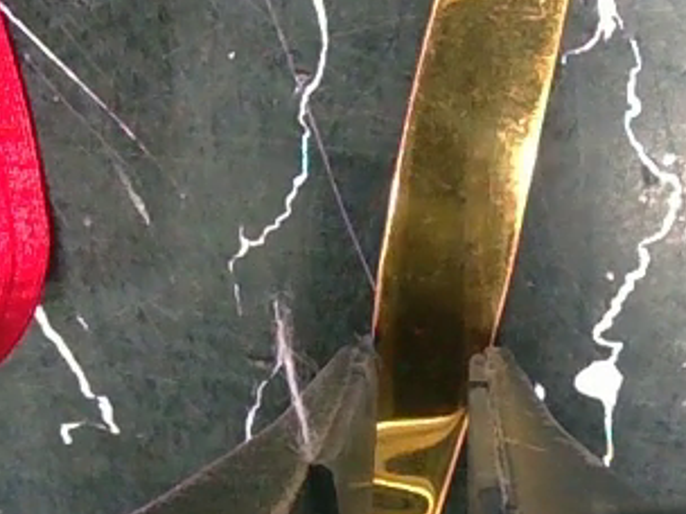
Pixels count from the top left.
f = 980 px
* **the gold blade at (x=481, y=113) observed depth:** 136 mm
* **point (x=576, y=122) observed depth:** 135 mm
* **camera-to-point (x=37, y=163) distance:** 151 mm
